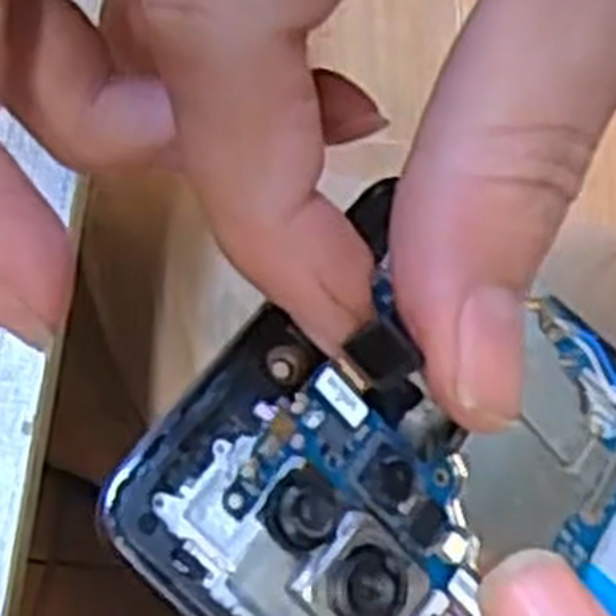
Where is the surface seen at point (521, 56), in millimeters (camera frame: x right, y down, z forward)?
(27, -32, 151)

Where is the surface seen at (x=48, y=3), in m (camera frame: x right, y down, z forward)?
(-0.036, -0.042, 0.160)

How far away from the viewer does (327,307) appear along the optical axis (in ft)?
0.507

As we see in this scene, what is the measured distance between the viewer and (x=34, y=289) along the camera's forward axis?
5.70 inches

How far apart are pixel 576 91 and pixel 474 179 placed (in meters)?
0.017

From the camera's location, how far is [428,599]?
158 millimetres

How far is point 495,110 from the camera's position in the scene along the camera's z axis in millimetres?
151

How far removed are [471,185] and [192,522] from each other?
2.30 inches

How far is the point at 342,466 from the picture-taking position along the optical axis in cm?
15.6

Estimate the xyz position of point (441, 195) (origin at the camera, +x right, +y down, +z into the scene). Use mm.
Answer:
(17, -14, 151)

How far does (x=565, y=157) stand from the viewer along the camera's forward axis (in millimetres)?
154

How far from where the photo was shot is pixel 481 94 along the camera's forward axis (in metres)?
0.152

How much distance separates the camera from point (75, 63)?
162 millimetres

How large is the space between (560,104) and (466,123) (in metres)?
0.012

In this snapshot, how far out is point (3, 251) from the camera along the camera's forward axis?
14.2 centimetres

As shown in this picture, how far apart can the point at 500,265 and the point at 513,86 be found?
0.88 inches
